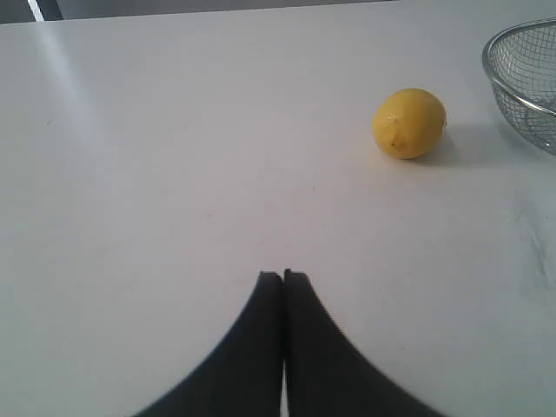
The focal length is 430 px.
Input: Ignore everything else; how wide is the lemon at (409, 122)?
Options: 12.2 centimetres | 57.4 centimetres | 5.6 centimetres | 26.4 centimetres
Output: 5.6 centimetres
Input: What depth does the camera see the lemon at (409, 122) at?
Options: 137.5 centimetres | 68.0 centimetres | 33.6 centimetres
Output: 33.6 centimetres
